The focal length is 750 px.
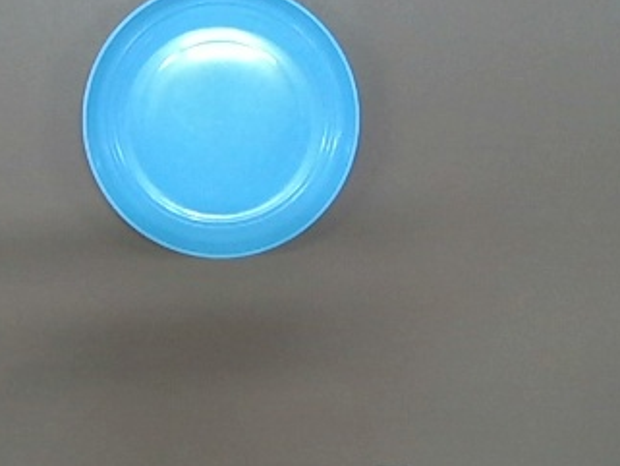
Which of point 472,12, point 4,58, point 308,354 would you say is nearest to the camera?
point 4,58

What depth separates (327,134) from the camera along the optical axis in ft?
1.818

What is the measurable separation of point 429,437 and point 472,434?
0.035 metres

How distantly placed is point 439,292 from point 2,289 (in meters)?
0.341

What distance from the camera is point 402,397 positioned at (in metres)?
0.625

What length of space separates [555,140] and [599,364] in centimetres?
18.9

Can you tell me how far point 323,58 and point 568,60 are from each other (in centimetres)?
18.8

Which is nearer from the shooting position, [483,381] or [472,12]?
[472,12]

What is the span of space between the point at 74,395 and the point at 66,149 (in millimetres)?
196

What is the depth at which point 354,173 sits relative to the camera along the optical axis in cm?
57.9

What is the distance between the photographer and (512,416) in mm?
644

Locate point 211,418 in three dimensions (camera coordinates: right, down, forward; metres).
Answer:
(-0.080, 0.149, 0.604)

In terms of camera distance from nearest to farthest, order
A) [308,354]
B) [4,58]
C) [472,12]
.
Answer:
[4,58] → [472,12] → [308,354]

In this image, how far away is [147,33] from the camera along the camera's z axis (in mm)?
521

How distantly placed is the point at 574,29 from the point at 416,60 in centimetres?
12.1

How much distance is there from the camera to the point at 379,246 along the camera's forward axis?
0.594 m

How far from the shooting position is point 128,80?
524mm

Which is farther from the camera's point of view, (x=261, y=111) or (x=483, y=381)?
(x=483, y=381)

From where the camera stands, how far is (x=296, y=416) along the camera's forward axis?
0.615 m

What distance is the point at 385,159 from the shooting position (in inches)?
22.86

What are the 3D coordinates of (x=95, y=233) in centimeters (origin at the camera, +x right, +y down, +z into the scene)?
(-16.4, 0.0, 55.7)

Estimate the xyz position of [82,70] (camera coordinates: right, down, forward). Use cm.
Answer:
(-16.7, -11.9, 53.0)

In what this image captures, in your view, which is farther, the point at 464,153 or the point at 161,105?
the point at 464,153
